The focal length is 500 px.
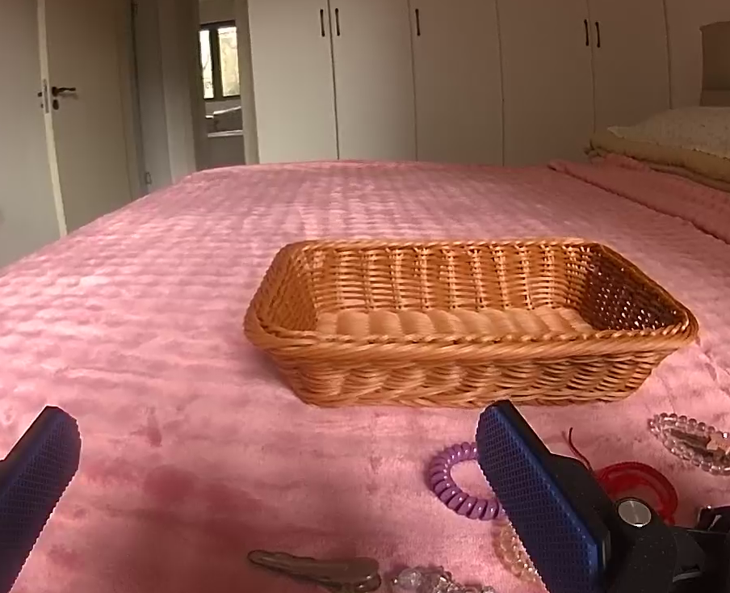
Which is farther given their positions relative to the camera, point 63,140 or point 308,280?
point 63,140

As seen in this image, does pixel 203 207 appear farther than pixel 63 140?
No

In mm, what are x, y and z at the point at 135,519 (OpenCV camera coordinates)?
(-102, 106, 197)

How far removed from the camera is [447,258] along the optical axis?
0.42 metres

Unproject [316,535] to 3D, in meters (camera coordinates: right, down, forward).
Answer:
(-0.018, 0.106, 0.202)

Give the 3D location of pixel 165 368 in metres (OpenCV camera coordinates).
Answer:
(-0.140, 0.053, 0.333)

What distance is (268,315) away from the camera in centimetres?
29.2

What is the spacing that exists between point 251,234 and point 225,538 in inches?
20.60

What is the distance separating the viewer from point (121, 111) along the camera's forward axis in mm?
2496

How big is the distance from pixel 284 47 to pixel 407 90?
56.9 centimetres

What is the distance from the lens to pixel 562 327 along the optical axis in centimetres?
39.3

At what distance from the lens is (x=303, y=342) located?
0.26m

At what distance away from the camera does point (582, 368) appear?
0.28 metres

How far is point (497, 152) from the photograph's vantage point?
2160mm

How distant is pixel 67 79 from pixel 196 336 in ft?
7.51

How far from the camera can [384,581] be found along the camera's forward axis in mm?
179

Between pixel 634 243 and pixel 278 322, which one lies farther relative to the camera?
pixel 634 243

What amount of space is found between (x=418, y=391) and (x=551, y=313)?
0.587ft

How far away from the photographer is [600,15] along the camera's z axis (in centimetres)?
191.9

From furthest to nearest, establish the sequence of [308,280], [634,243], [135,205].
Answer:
[135,205], [634,243], [308,280]

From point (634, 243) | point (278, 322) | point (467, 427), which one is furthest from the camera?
point (634, 243)

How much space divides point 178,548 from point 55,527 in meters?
0.06

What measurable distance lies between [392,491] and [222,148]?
14.747ft
